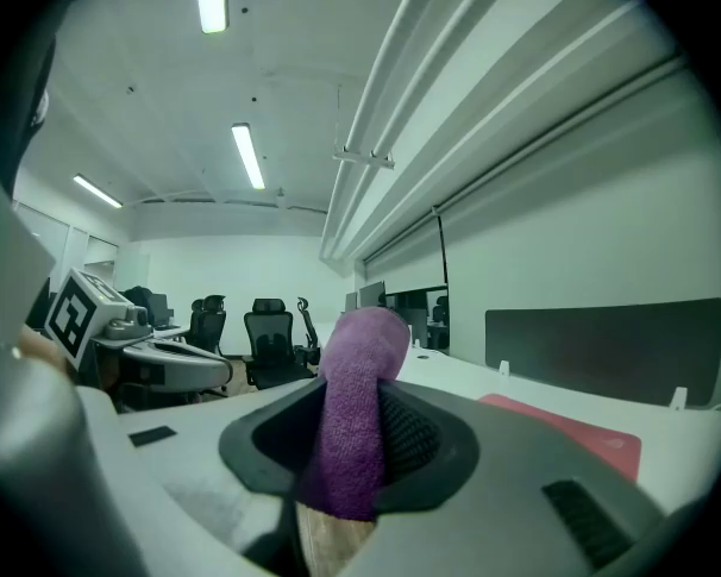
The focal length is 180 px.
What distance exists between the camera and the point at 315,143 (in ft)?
6.822

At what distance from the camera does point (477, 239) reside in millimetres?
974

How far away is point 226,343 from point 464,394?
3.613 m

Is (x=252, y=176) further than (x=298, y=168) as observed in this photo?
No

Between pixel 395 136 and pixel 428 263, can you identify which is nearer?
pixel 395 136

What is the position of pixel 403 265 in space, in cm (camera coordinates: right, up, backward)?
(44.6, 23.1, -181.5)

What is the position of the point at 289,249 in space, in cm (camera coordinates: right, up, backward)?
(-138.0, 76.9, -332.8)

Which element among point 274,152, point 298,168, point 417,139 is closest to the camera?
point 417,139

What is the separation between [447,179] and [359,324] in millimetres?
1203

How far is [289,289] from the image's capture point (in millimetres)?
3197

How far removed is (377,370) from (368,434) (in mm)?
37

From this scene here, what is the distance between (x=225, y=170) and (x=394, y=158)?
114.41 inches

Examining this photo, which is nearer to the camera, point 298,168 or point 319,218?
point 298,168

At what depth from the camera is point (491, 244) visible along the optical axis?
2.881 feet

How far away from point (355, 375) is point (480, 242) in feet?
3.848

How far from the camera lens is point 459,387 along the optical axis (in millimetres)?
532

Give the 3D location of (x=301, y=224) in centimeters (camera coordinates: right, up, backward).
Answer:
(-120.8, 132.6, -348.2)

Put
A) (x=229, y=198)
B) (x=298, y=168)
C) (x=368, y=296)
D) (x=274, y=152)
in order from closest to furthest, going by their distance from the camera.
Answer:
(x=368, y=296) < (x=274, y=152) < (x=298, y=168) < (x=229, y=198)

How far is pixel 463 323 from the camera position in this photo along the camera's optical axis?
1.083 meters

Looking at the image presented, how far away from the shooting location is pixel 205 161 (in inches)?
76.92

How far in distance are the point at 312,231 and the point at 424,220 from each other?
8.699 feet

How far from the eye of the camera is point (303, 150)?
2190 millimetres

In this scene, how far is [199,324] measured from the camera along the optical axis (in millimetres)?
1437
